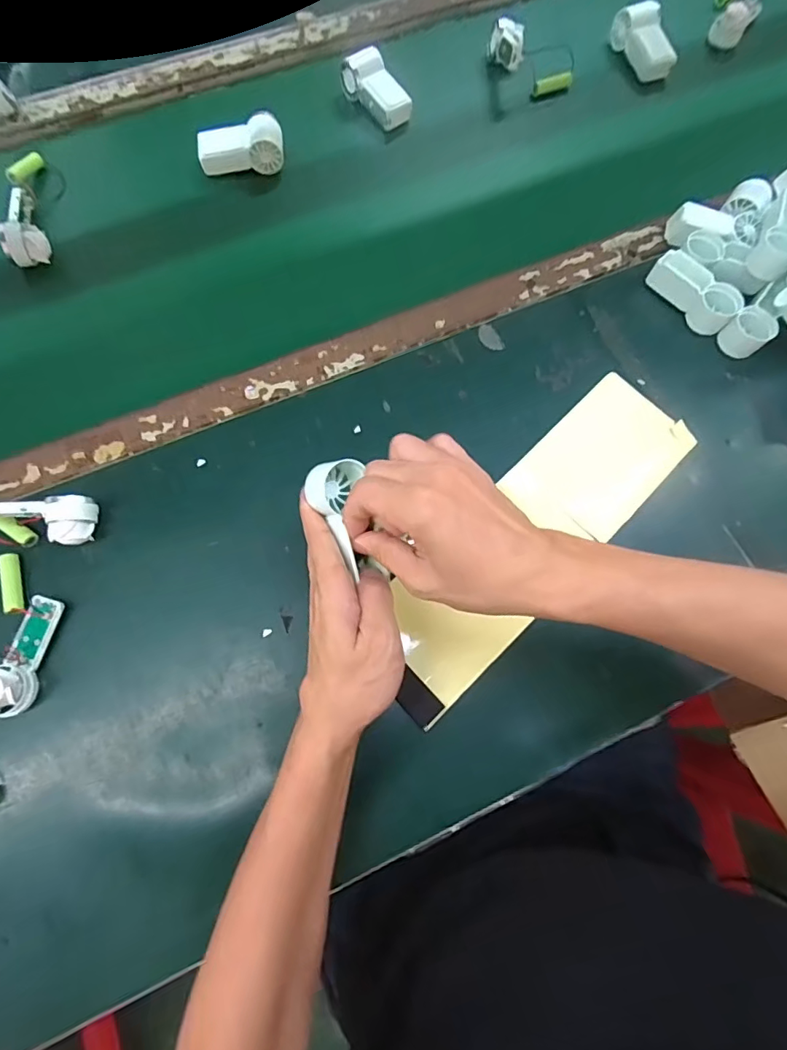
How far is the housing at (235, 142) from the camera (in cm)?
55.4
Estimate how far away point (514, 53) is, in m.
0.582
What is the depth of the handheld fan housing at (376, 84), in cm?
58.4
